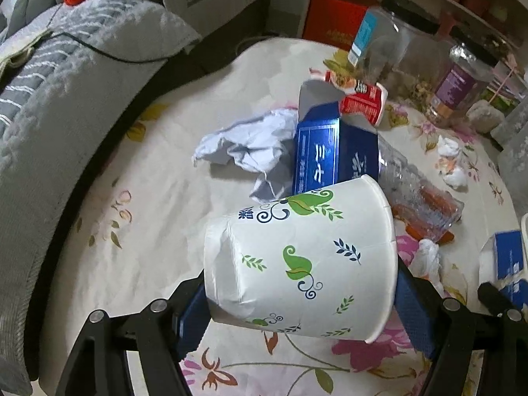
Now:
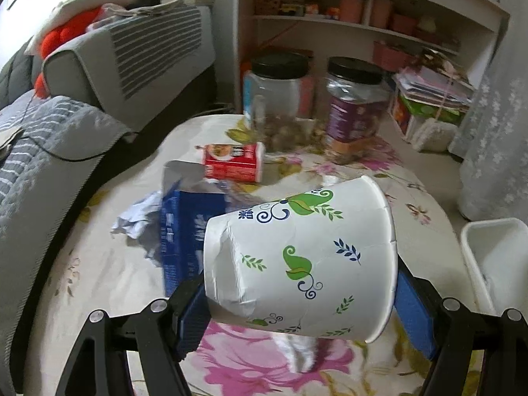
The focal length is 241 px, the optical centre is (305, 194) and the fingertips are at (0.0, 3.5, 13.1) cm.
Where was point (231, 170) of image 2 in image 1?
[352, 106]
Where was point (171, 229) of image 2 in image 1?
[312, 164]
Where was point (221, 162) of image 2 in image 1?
[343, 94]
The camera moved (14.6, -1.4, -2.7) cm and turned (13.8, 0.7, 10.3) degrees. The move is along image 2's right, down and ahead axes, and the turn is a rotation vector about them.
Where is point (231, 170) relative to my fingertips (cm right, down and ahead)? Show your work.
Match in image 1: (352, 106)
Lens distortion: small
Corrected for the turn = (352, 106) rotated by (-13.8, -0.7, -10.3) degrees = (336, 161)
Shift in x = 336 − 231 = 105 px
Pixels from centre = 336 − 305 = 31 px
Depth = (focal length × move right − pixels from centre × move ahead) ÷ shift = (241 × 14.6 − 31 × (-2.7)) ÷ 105 = (3518.6 − (-83.7)) ÷ 105 = 3602.3 ÷ 105 = 34.3 cm
Right of the camera ≈ -11.0 cm
Down from the camera ≈ -3.5 cm
From the fingertips = (right, down, depth) − fingertips = (-11.0, -3.5, 34.3) − (0.0, 3.5, 13.1) = (-11.0, -7.0, 21.2) cm
Would the fingertips close on that exact spot? no
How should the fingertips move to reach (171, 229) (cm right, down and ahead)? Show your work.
Match in image 1: (312, 164)
Lens distortion: too large to triangulate
Depth by eye ≈ 21.4 cm
Right of the camera ≈ -13.6 cm
Down from the camera ≈ 3.5 cm
From the fingertips = (right, down, depth) − fingertips = (-13.6, 3.5, 21.4) − (0.0, 3.5, 13.1) = (-13.6, 0.0, 8.3) cm
Would the fingertips close on that exact spot? no
